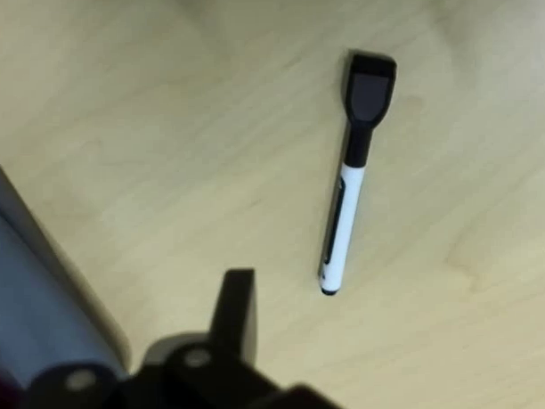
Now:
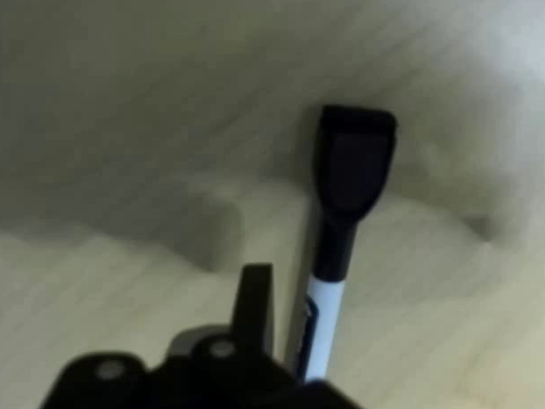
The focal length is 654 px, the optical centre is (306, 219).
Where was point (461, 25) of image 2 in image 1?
[441, 10]
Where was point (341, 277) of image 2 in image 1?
[362, 165]
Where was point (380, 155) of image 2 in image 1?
[383, 89]
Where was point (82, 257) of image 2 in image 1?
[209, 136]
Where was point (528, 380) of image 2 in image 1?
[500, 261]
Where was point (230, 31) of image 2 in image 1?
[298, 8]
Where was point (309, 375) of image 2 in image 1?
[340, 228]
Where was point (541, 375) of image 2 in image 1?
[510, 259]
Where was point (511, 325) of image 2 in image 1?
[485, 218]
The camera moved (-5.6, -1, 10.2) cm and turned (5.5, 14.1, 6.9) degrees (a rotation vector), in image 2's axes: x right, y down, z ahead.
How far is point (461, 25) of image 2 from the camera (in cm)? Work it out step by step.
In image 1: (441, 10)
Lens distortion: small
With the camera's turn undone = (441, 10) rotated by (-5.5, -14.1, -6.9) degrees = (256, 76)
Disparity in x = 256 - 461 = -205 px
Pixels from centre = 256 - 306 = -50 px
Depth = (focal length * move right - pixels from centre * move ahead) / disparity = (654 * (-5.6) - (-50) * 10.2) / (-205) = (-3662.4 - (-510)) / (-205) = -3152.4 / (-205) = 15.4 cm
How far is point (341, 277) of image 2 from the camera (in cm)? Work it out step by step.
In image 1: (362, 165)
Lens distortion: small
With the camera's turn undone = (362, 165) rotated by (-5.5, -14.1, -6.9) degrees = (197, 231)
Disparity in x = 197 - 341 = -144 px
Pixels from centre = 197 - 306 = -109 px
Depth = (focal length * move right - pixels from centre * move ahead) / disparity = (654 * (-5.6) - (-109) * 10.2) / (-144) = (-3662.4 - (-1111.8)) / (-144) = -2550.6 / (-144) = 17.7 cm
